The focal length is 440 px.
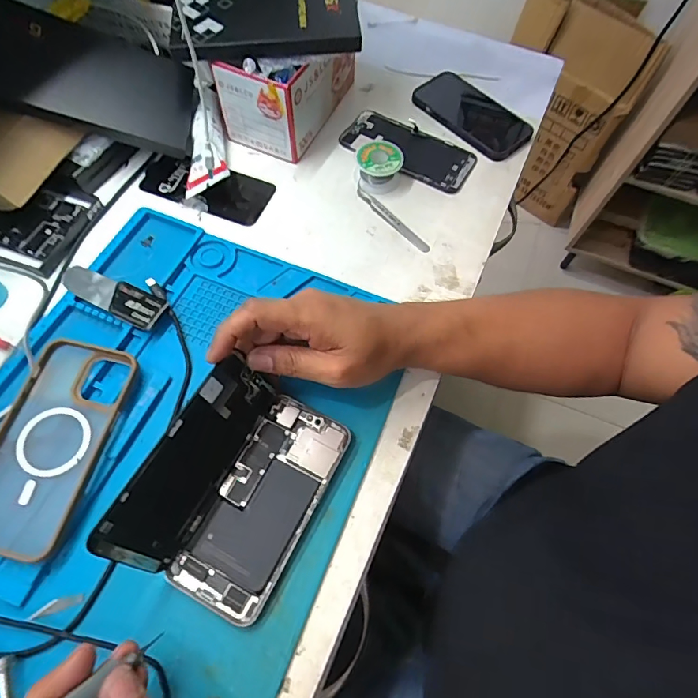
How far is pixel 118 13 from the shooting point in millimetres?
522

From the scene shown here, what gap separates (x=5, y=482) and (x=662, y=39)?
1.329 m

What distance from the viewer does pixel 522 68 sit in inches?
23.43

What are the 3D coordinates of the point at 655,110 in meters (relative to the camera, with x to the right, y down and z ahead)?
(0.665, -0.517, 0.961)

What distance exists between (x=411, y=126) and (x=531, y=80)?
185mm

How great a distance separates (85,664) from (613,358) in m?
0.436

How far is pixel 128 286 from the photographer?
41.7 centimetres

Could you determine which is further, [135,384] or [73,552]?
[135,384]

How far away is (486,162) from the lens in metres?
0.523

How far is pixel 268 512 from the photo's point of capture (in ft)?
1.112

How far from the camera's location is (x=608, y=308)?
1.305 ft

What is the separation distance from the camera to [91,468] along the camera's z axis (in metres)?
0.348

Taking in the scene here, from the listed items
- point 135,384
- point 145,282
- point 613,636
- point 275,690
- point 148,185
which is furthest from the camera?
point 148,185

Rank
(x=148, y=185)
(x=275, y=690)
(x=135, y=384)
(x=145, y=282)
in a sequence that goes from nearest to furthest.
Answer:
(x=275, y=690), (x=135, y=384), (x=145, y=282), (x=148, y=185)

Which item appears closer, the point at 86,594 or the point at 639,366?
the point at 86,594

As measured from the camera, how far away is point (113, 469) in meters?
0.354

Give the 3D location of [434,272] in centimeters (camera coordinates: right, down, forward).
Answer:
(8.9, -8.0, 45.9)

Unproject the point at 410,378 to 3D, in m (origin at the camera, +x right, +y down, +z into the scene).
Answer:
(0.056, 0.027, 0.404)

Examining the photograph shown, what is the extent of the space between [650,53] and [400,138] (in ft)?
2.709

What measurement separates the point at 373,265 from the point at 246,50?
0.247 meters

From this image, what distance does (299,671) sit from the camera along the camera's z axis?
30.6cm

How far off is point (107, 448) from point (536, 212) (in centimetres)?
145.9

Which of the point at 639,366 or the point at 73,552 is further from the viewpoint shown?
the point at 639,366
